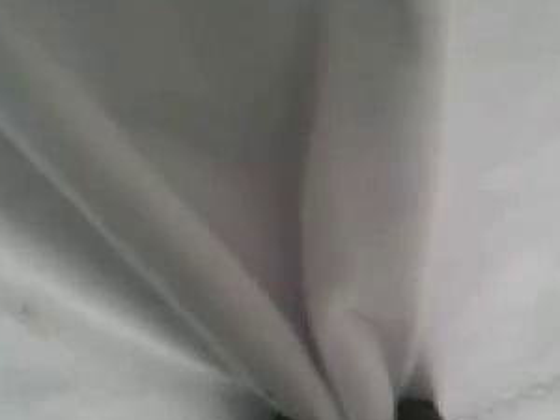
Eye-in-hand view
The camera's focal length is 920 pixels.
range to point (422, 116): 102 mm
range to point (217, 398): 115 mm
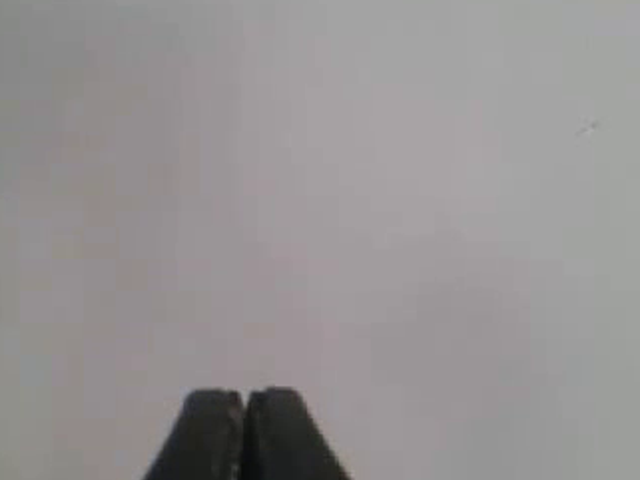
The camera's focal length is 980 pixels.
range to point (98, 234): 707 mm
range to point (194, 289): 689 mm
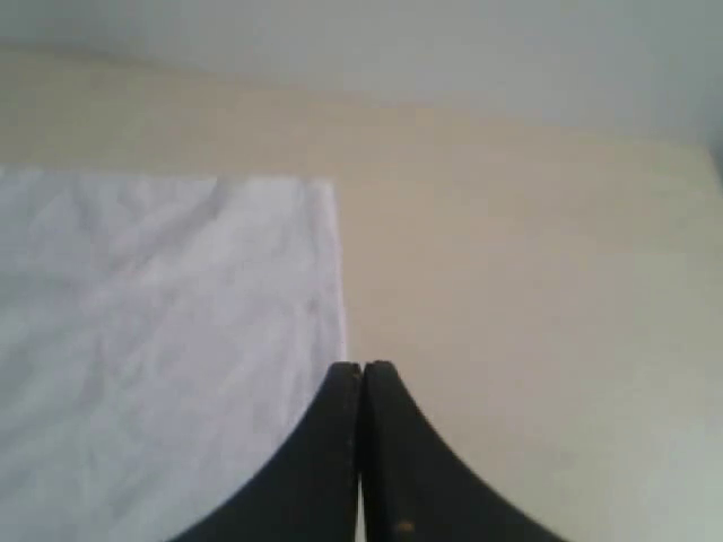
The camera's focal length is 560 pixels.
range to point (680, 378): 457 mm
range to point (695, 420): 442 mm
